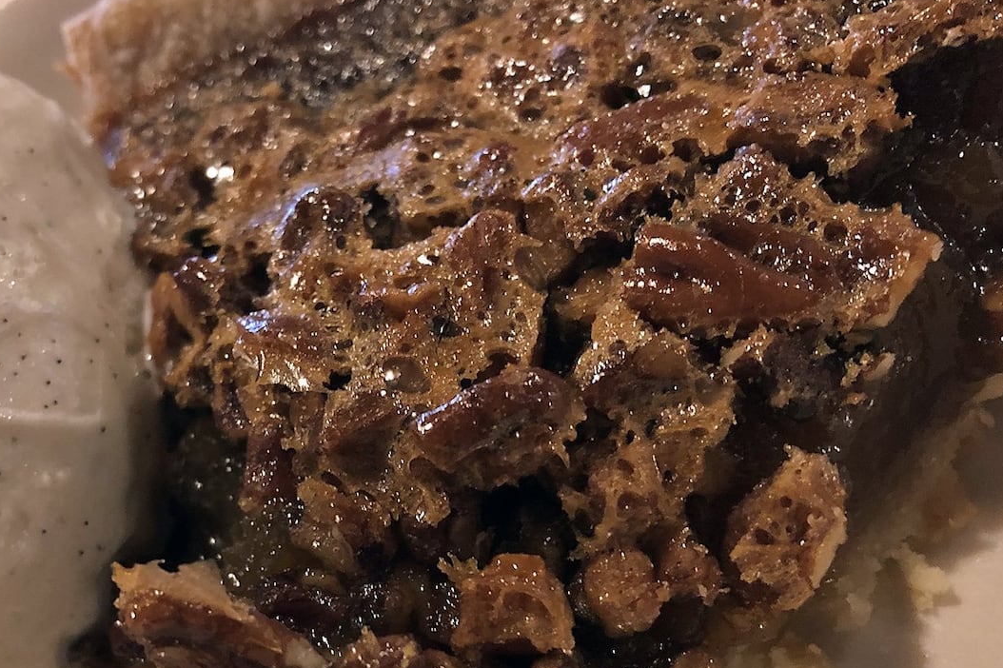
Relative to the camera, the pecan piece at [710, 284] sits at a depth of 12.8 cm.
